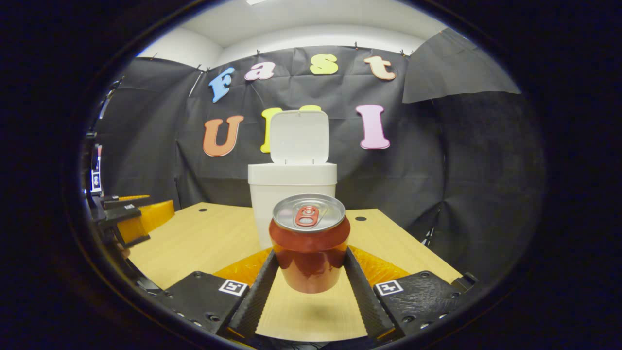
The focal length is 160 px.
camera range to the worktop seen at 204,238 ... 43.8 cm.
farther from lens, the surface at 194,186 or the pop can seen at 309,243 ... The surface at 194,186.
the surface at 423,193 z-depth ... 73.6 cm.
the surface at 287,194 z distance from camera ... 31.4 cm.
spatial distance the surface at 418,242 to the worktop seen at 204,238 ... 76.5 cm.
the surface at 280,187 camera range ... 31.2 cm.
Distance (the pop can seen at 309,243, the surface at 287,194) ... 22.5 cm.
camera range to the surface at 327,206 ... 12.0 cm.
